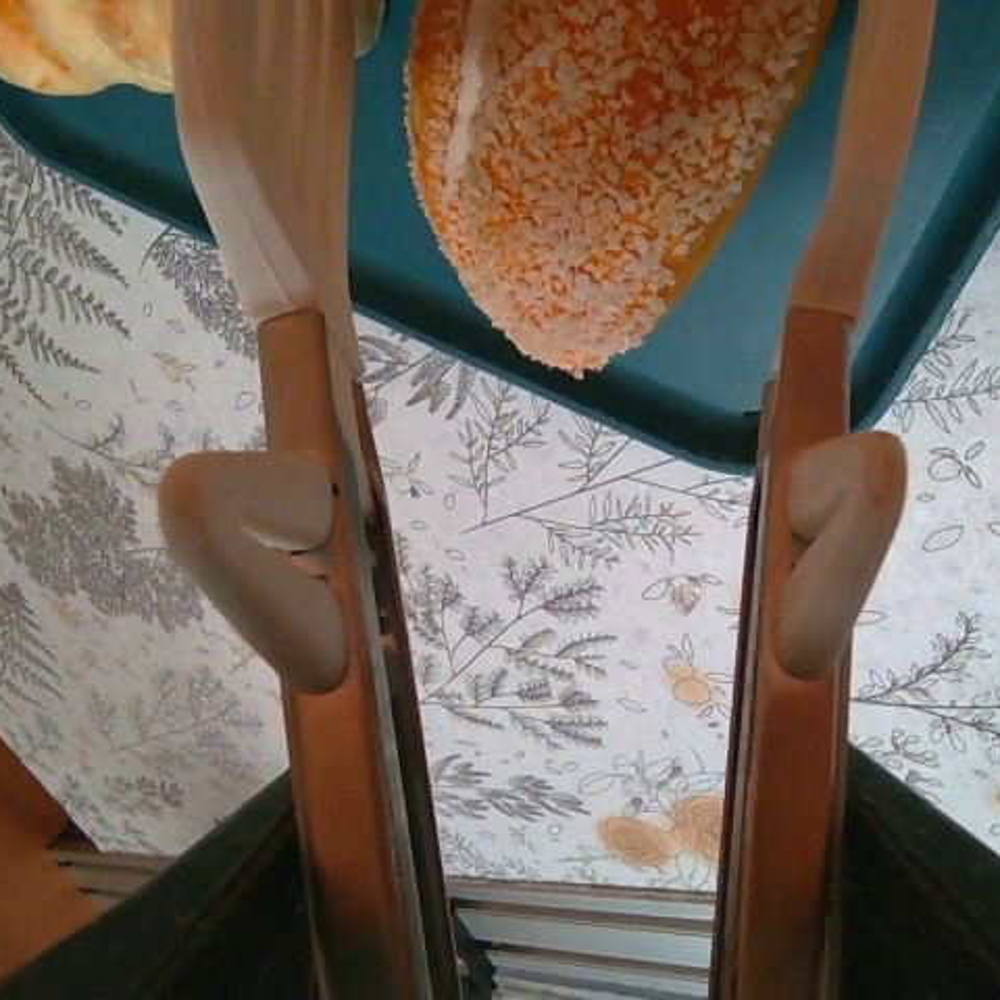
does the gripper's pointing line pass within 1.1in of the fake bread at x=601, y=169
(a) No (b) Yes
(a) No
